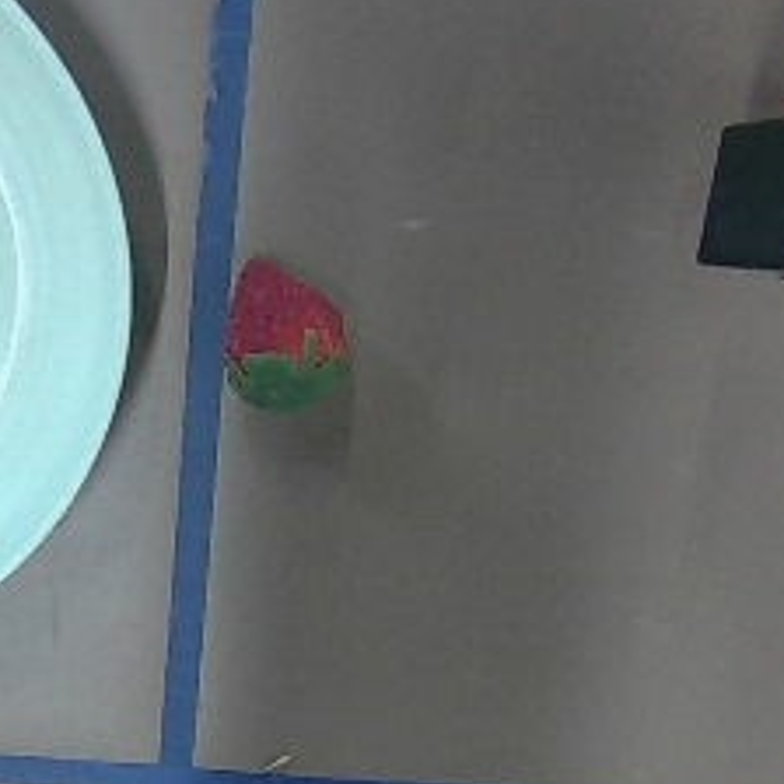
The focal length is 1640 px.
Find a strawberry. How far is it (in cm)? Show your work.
Location: (285, 330)
Endpoints: (288, 274), (288, 407)
Size in pixels = 407 - 274 = 133 px
Real size ≈ 3.4 cm
Depth = focal length * real size / size in pixels = 1640 * 3.4 / 133 = 41.9 cm
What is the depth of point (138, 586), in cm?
45.2
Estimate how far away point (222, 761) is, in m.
0.469
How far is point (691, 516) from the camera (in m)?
0.441
